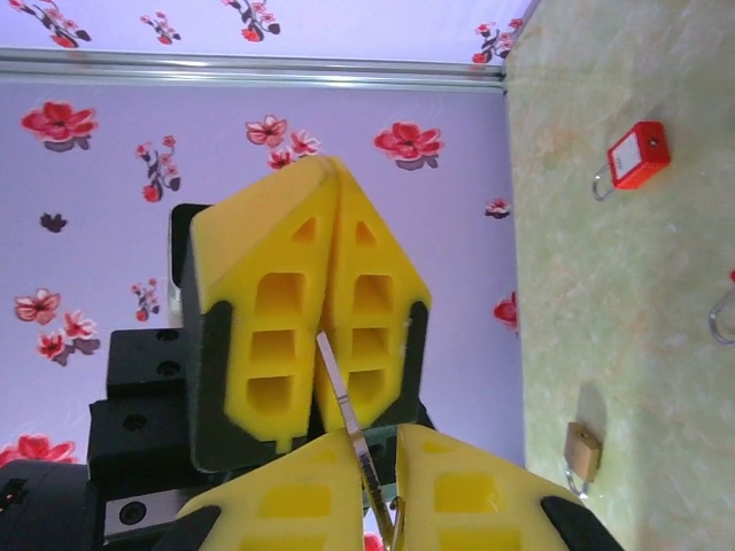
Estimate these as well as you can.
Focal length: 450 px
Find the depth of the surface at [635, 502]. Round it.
39 centimeters

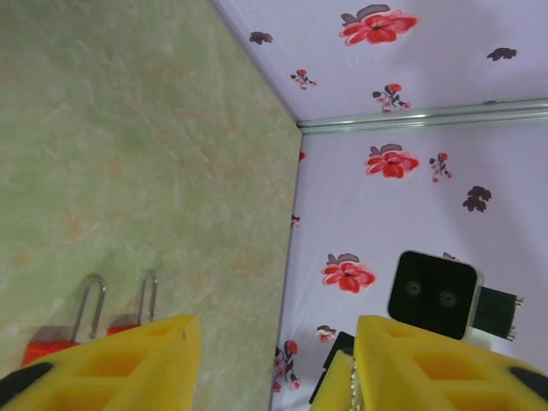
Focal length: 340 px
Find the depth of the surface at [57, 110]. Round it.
29 centimeters

